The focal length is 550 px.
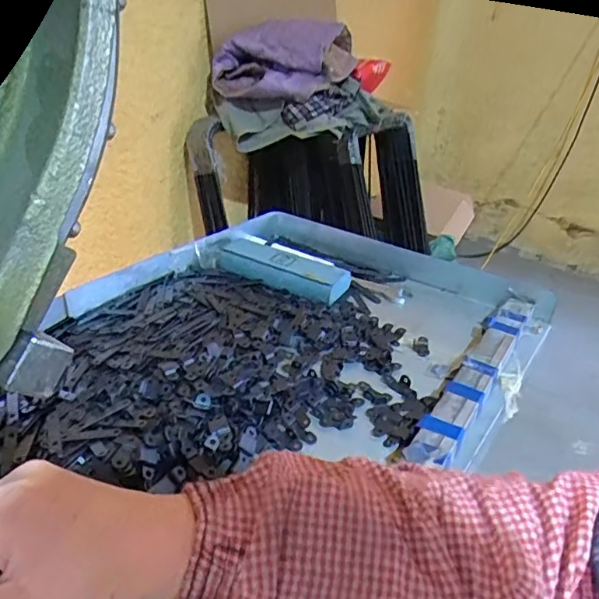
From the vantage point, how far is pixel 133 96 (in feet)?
4.538

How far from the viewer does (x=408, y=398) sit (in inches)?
19.13

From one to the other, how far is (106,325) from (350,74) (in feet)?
3.737

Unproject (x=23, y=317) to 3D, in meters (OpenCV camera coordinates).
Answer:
(-0.096, 0.006, 0.192)

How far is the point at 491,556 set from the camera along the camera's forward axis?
0.279m

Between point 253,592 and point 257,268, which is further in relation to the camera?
point 257,268

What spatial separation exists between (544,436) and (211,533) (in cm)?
162.2

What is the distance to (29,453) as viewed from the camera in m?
0.395

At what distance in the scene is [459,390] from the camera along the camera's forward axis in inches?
18.81

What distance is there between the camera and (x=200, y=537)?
0.849 ft

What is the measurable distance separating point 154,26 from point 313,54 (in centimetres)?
39.8

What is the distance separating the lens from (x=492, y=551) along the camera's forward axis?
0.920 feet

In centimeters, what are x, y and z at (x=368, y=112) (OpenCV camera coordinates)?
(19.1, -51.9, 152.8)

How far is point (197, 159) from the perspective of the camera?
4.907ft

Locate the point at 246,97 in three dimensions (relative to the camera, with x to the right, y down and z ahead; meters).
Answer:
(-0.141, -0.533, 1.455)

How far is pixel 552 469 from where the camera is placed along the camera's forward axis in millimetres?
1679

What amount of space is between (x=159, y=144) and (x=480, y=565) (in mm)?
1407

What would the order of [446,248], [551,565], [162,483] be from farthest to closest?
[446,248] → [162,483] → [551,565]

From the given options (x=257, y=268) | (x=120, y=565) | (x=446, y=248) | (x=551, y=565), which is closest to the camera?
(x=120, y=565)

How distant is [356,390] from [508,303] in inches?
9.39

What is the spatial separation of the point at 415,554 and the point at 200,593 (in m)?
0.107

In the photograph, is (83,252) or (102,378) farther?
(83,252)
